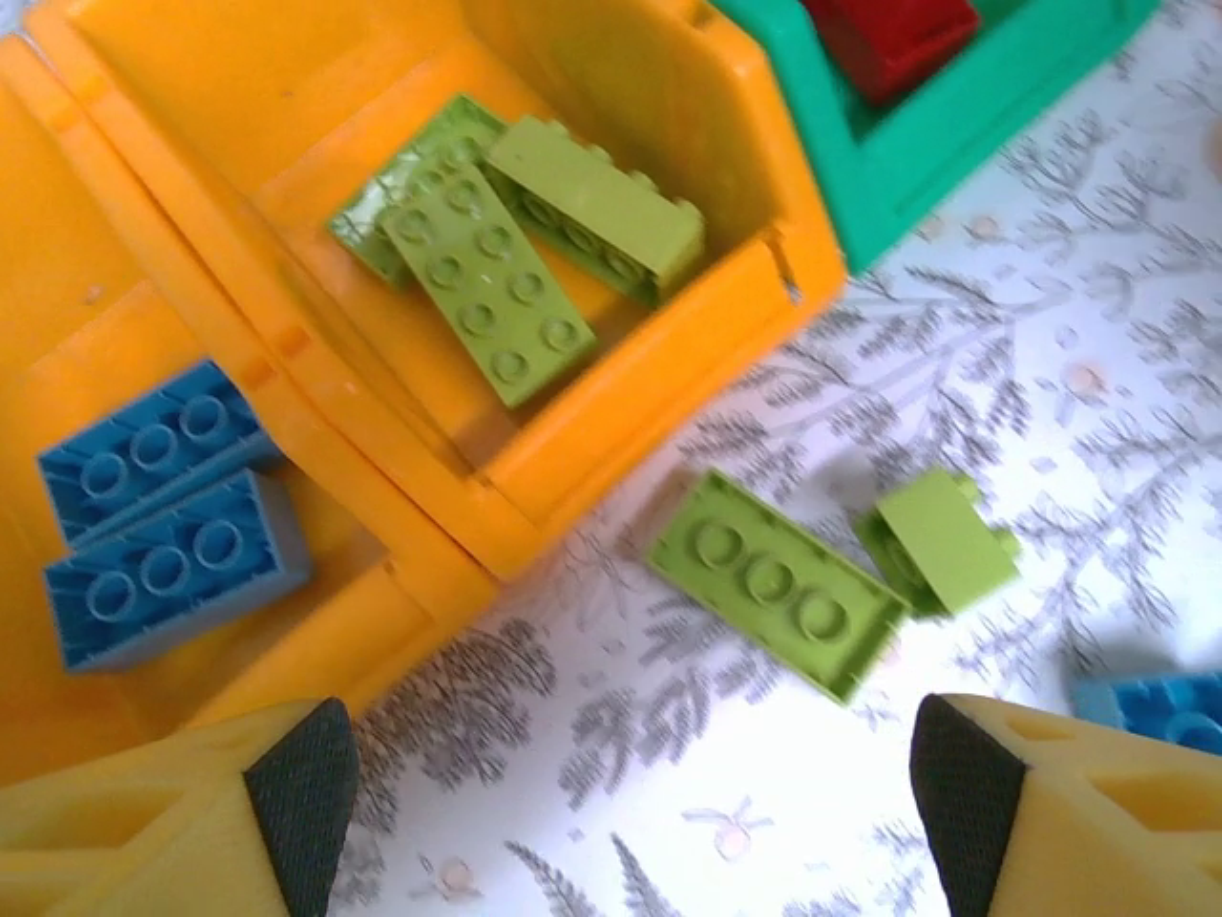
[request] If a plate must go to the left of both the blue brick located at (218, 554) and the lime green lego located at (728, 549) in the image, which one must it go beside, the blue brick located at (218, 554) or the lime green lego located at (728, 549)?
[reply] the blue brick
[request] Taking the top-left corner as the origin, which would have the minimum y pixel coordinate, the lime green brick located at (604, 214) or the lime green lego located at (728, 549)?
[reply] the lime green brick
